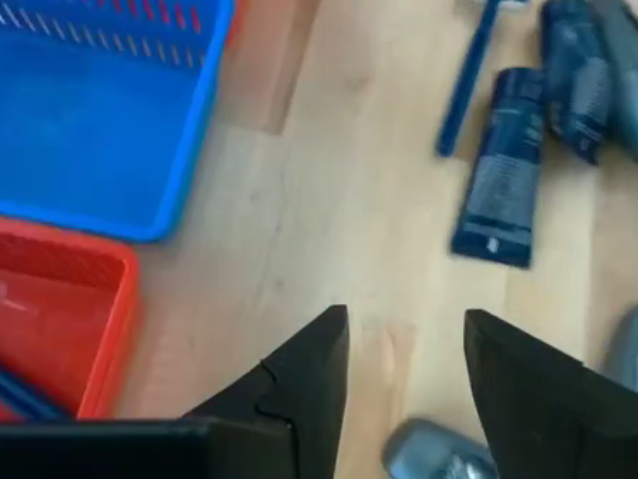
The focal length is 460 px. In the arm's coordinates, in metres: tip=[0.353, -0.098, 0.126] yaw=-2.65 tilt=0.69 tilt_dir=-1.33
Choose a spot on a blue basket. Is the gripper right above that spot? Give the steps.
Blue basket: at (66, 109)
Going straight down, the gripper lands at: (340, 362)
Offset right in the image ≈ -0.138 m
Offset up in the image ≈ 0.119 m
Image right, in the arm's axes = (cos(yaw), sin(yaw)) = (cos(-2.65), sin(-2.65)) = (-0.882, -0.472)
Image up, in the arm's axes = (-sin(yaw), cos(yaw)) = (0.472, -0.882)
Move = offset right · image right + offset up · image up = -0.138 · (-0.882, -0.472) + 0.119 · (0.472, -0.882) = (0.178, -0.040) m
Target = tip + move = (0.353, -0.098) + (0.178, -0.040) = (0.531, -0.138) m
Distance to move = √(0.178² + (-0.040)²) = 0.182 m
Lined up (within 0.02 m)? 0.182 ≥ 0.02, so no
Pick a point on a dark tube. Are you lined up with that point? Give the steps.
Dark tube: at (499, 166)
Going straight down, the gripper lands at: (340, 362)
Offset right in the image ≈ 0.077 m
Offset up in the image ≈ 0.097 m
Image right, in the arm's axes = (cos(yaw), sin(yaw)) = (cos(-2.65), sin(-2.65)) = (-0.882, -0.472)
Image up, in the arm's axes = (-sin(yaw), cos(yaw)) = (0.472, -0.882)
Move = offset right · image right + offset up · image up = 0.077 · (-0.882, -0.472) + 0.097 · (0.472, -0.882) = (-0.022, -0.122) m
Target = tip + move = (0.353, -0.098) + (-0.022, -0.122) = (0.331, -0.220) m
Distance to move = √((-0.022)² + (-0.122)²) = 0.124 m
Lined up (within 0.02 m)? 0.124 ≥ 0.02, so no
